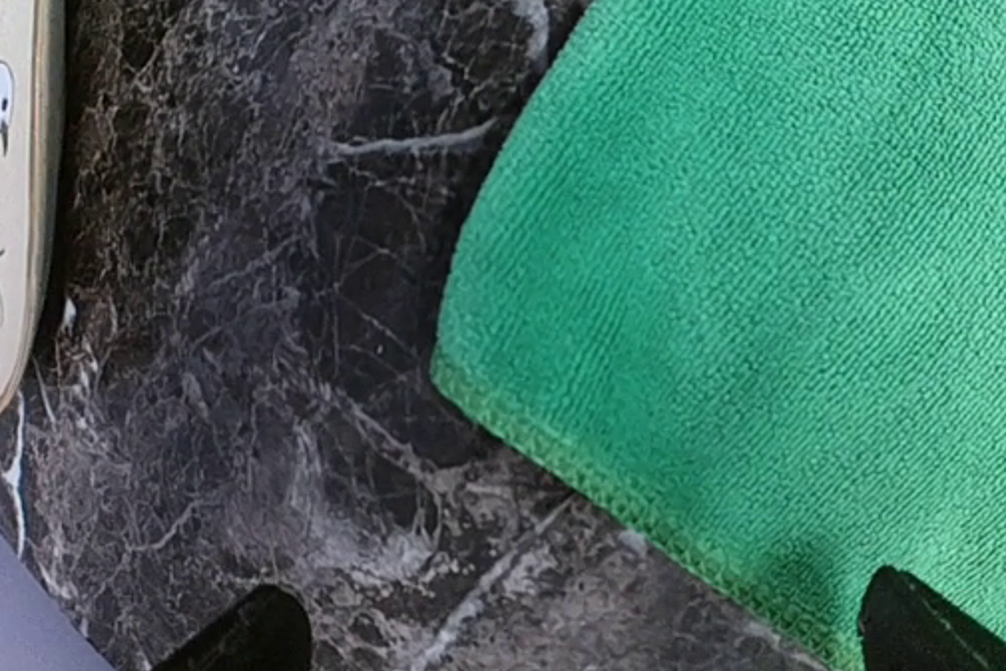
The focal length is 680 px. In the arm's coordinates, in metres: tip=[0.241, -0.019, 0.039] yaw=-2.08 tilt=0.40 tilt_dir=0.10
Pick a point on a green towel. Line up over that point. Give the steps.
Green towel: at (837, 277)
Where the gripper would land: (624, 537)
Offset right in the picture ≈ 0.035 m
Offset up in the picture ≈ 0.050 m
Picture right, in the arm's axes = (cos(yaw), sin(yaw)) = (cos(-2.08), sin(-2.08)) = (-0.487, -0.873)
Picture up, in the arm's axes = (-sin(yaw), cos(yaw)) = (0.873, -0.487)
Move = offset right × picture right + offset up × picture up = 0.035 × (-0.487, -0.873) + 0.050 × (0.873, -0.487) = (0.027, -0.055) m
Goal = tip + move = (0.241, -0.019) + (0.027, -0.055) = (0.268, -0.074) m
Length of the move = √(0.027² + (-0.055)²) = 0.061 m
Lined up before the move (within 0.02 m)? 0.061 ≥ 0.02, so no
